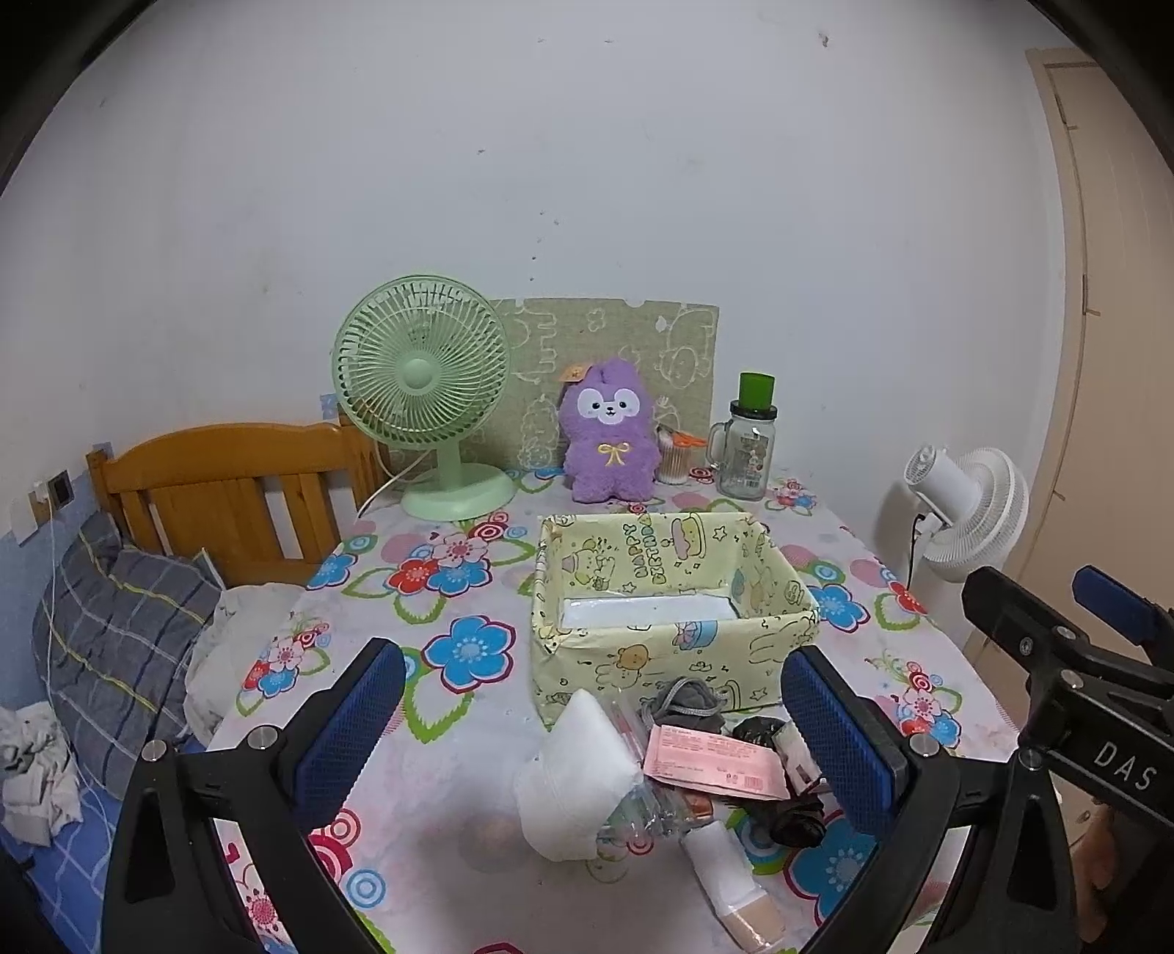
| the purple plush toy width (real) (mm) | 125 |
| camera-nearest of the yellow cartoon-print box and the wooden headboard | yellow cartoon-print box |
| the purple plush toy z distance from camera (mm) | 638 |
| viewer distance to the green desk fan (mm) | 454 |
